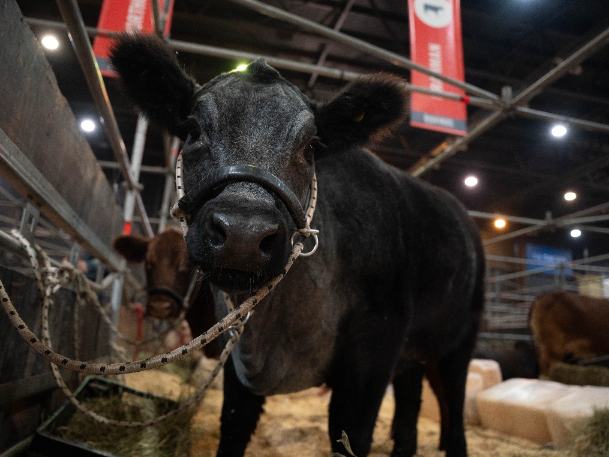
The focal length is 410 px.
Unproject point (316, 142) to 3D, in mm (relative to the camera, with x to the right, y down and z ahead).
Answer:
(57, -403, 1931)

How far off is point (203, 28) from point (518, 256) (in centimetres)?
1619

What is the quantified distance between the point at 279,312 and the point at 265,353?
215mm

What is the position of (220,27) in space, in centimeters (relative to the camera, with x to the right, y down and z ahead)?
(-188, -446, 901)

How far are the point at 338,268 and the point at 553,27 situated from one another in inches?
400

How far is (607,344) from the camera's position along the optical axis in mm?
7260

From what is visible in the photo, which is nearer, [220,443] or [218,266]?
[218,266]

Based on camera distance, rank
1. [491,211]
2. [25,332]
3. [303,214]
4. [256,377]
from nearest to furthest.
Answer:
1. [25,332]
2. [303,214]
3. [256,377]
4. [491,211]

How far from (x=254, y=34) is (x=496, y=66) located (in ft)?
19.3

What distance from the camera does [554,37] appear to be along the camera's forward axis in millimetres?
9473

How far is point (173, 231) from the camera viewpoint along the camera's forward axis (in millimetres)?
4098

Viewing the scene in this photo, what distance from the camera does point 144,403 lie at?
9.44 ft

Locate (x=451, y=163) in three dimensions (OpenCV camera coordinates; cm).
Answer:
(548, -245, 1556)

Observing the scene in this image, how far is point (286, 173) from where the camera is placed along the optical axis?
165 centimetres

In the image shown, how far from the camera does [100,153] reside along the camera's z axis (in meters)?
15.1

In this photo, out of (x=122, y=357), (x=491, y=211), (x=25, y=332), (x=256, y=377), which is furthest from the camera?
(x=491, y=211)

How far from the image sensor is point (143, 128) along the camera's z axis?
522 cm

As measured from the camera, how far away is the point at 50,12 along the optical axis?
810cm

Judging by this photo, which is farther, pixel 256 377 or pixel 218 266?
pixel 256 377

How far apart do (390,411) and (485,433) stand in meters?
1.50

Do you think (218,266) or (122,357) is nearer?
(218,266)

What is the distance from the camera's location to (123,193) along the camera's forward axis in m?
9.13

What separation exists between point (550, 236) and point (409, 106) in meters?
21.2
